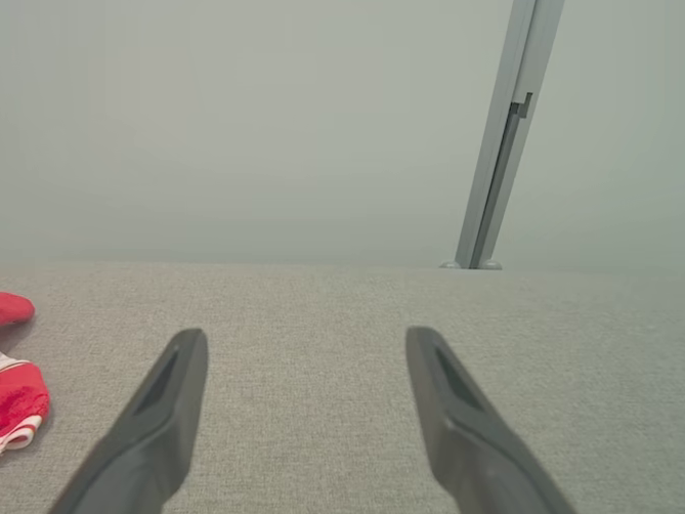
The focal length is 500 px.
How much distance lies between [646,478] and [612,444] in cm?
2.5

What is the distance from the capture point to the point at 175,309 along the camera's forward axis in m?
0.394

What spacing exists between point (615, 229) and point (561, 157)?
0.172m

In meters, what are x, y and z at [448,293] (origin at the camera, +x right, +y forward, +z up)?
(0.095, 0.454, -0.033)

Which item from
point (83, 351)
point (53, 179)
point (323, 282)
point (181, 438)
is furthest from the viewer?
point (53, 179)

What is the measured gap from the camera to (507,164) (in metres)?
0.787

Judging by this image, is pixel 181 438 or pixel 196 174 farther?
pixel 196 174

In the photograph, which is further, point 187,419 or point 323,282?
point 323,282

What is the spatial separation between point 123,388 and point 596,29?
740 millimetres

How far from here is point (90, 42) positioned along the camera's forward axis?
0.643 m

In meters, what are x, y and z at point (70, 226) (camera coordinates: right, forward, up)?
(-0.409, 0.741, 0.046)

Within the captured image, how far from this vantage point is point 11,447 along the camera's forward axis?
0.248 meters

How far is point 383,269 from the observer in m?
0.498

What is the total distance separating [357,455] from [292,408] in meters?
0.051

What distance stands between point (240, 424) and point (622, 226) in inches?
30.84

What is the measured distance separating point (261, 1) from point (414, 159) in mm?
290

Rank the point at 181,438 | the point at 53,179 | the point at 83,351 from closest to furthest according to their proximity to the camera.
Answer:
1. the point at 181,438
2. the point at 83,351
3. the point at 53,179

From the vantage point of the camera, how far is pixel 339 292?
44.3 centimetres

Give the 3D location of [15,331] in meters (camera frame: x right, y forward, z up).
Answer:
(-0.241, 0.353, -0.054)

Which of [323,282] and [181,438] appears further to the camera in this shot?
[323,282]

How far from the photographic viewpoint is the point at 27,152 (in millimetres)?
690

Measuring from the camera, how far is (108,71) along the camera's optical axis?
660mm

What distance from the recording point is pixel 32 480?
234 mm
